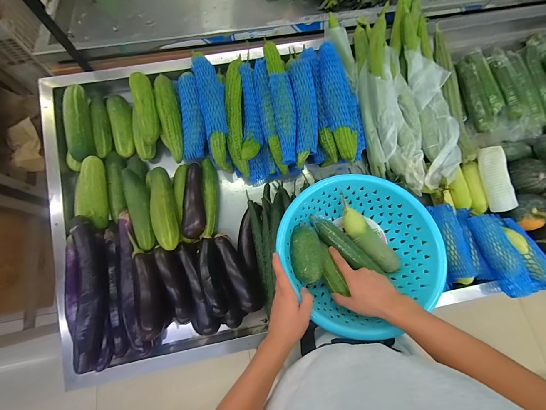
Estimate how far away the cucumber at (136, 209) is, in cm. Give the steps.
Edges: (130, 168), (146, 251)
Actual span: about 22.3 cm
Span in the image = sqrt((146 - 130)^2 + (251 - 168)^2) = 85 px
Focal length: about 240 px
Depth = focal length * actual span / span in the image = 240 * 22.3 / 85 = 63.0 cm
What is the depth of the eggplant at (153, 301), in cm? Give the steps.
Edges: (142, 251), (153, 340)
Actual span: about 21.8 cm
Span in the image = sqrt((153 - 142)^2 + (340 - 251)^2) = 90 px
Depth = focal length * actual span / span in the image = 240 * 21.8 / 90 = 58.1 cm
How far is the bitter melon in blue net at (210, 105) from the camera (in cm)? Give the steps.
Edges: (202, 54), (227, 171)
Actual span: about 34.3 cm
Span in the image = sqrt((227 - 202)^2 + (171 - 54)^2) = 120 px
Depth = focal length * actual span / span in the image = 240 * 34.3 / 120 = 68.6 cm
